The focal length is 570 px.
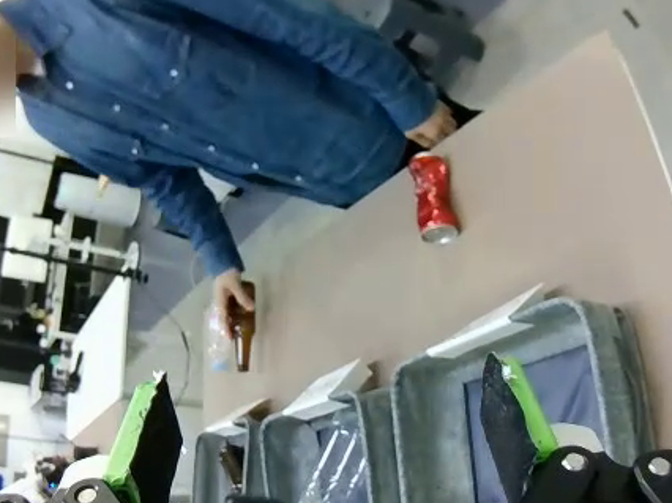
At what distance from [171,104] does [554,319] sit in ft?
2.018

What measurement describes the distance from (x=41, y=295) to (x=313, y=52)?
5607 millimetres

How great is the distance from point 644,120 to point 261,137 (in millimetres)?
588

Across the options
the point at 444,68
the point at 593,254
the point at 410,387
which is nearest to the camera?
the point at 593,254

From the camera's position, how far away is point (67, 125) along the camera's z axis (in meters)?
0.887

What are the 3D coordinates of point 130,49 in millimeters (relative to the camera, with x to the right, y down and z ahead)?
(-289, -286, 745)

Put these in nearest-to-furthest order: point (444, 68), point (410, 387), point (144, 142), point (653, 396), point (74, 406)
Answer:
point (653, 396) → point (410, 387) → point (144, 142) → point (444, 68) → point (74, 406)

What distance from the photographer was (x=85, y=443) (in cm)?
240.3

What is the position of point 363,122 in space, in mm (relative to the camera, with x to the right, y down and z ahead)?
(48, -222, 973)

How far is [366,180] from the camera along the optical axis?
1062 mm

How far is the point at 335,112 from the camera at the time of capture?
93.8cm

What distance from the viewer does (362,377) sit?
0.855 m

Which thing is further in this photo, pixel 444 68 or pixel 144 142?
pixel 444 68

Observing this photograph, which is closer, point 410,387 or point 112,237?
point 410,387

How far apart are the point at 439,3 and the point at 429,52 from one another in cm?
29.7

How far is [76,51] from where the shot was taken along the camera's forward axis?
29.58 inches

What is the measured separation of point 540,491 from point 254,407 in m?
1.074

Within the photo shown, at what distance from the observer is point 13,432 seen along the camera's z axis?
16.882ft

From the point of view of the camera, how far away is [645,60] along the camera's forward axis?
1.418 metres

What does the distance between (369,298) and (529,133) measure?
0.374 m

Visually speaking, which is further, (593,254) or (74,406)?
(74,406)

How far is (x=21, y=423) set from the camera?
17.256 ft

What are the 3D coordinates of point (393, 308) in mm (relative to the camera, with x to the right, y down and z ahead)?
(89, 87, 880)
